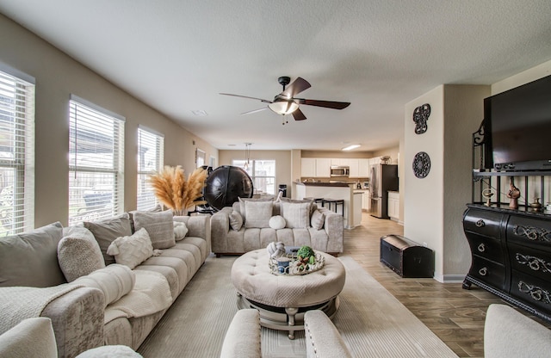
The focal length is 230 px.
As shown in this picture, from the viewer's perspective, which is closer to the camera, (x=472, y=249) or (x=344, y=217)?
(x=472, y=249)

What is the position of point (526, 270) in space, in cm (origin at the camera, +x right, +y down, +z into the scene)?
(222, 81, 201)

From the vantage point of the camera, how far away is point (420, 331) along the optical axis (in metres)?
1.82

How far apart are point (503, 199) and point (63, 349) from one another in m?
4.03

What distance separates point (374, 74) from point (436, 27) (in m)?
0.81

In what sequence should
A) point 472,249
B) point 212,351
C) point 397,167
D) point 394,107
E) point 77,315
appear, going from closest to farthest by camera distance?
1. point 77,315
2. point 212,351
3. point 472,249
4. point 394,107
5. point 397,167

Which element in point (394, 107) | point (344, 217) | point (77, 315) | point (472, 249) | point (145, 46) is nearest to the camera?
point (77, 315)

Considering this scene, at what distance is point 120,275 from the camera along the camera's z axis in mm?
1487

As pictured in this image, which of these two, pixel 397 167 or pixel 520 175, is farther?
pixel 397 167

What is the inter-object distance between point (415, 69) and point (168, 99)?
3215mm

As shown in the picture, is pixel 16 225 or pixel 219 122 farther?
pixel 219 122

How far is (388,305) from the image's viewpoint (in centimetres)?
220

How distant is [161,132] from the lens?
4145 mm

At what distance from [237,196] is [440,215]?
331 cm

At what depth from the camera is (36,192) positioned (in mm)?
1899

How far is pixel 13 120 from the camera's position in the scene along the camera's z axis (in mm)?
1759

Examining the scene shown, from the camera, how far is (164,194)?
3312 mm

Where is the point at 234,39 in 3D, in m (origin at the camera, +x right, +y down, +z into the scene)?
(-0.34, -1.17, 1.89)

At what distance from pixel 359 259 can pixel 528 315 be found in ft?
5.73

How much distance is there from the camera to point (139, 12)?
158cm

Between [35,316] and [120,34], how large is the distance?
1976 mm

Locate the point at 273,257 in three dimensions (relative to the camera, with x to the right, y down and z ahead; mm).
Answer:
(-21, 760, 2193)

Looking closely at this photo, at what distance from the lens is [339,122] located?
4578 millimetres
